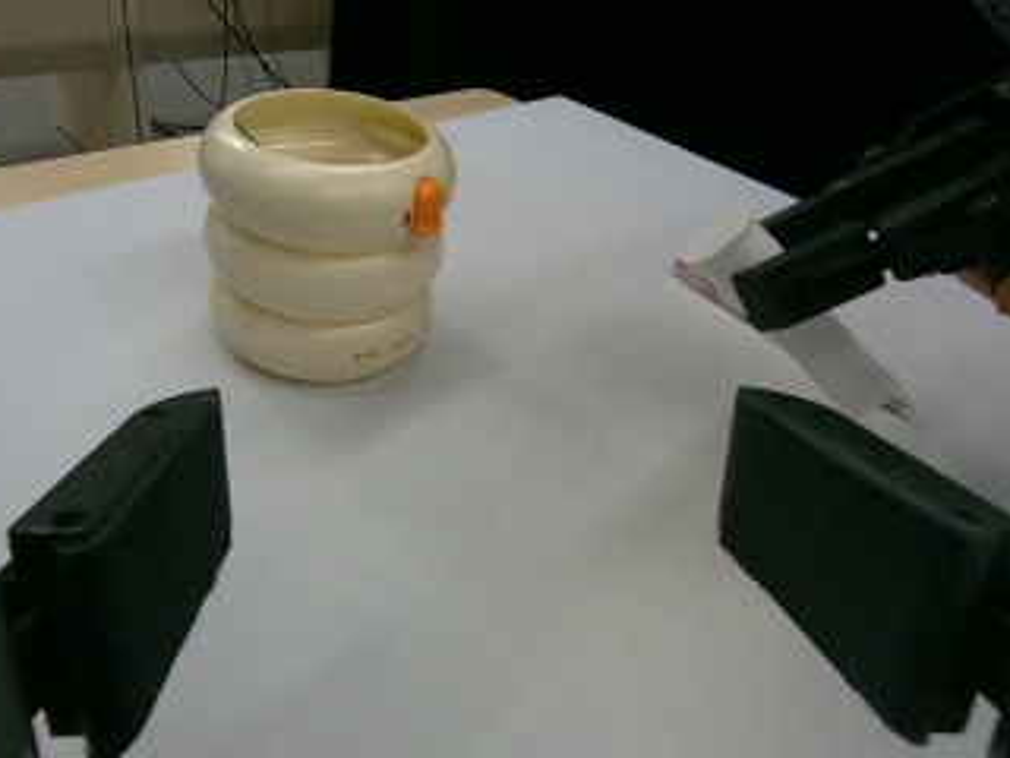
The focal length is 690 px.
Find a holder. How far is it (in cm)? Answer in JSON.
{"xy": [326, 238], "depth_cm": 25.1}
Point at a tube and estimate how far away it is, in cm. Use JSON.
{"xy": [837, 361], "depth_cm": 24.0}
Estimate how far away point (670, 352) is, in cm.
35.9
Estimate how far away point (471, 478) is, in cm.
27.2
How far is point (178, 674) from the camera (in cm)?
19.7
